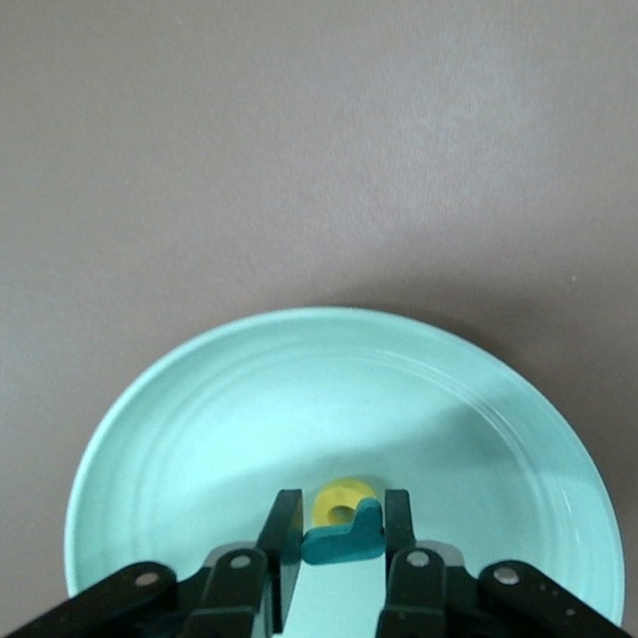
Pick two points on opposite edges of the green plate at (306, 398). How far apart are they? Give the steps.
Actual span: about 17.5 cm
Edge pixels: (89, 444), (595, 470)
Span in the image = sqrt((595 - 89)^2 + (470 - 444)^2) = 507 px
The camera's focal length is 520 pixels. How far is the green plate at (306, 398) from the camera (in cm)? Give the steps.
Distance from the camera = focal length * actual span / span in the image = 520 * 17.5 / 507 = 17.9 cm
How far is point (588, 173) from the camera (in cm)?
17.5
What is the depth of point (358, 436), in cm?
18.9
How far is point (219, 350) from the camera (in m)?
0.178
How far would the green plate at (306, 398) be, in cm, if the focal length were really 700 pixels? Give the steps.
Distance from the camera = focal length * actual span / span in the image = 700 * 17.5 / 507 = 24.2 cm
